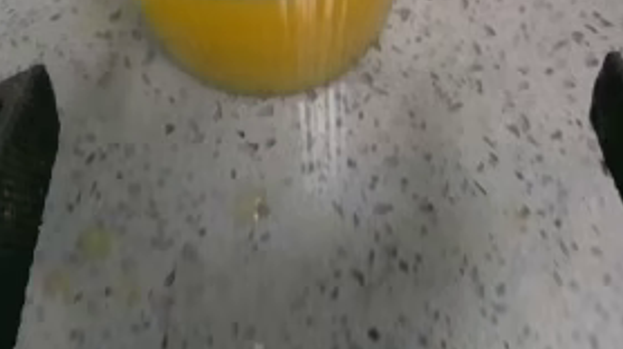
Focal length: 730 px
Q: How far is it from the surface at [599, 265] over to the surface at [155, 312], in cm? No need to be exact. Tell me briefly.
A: Around 11 centimetres, point to point.
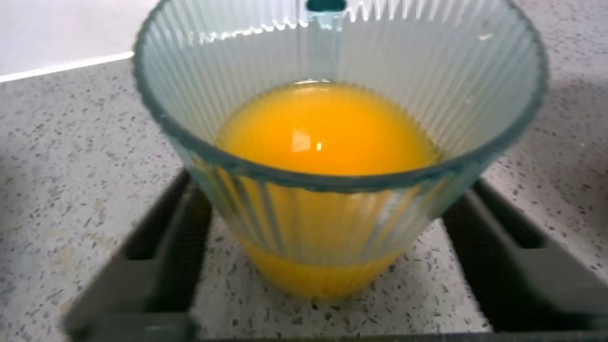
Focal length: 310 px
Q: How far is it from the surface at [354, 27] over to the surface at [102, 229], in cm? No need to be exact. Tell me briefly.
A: Around 15 centimetres, point to point.
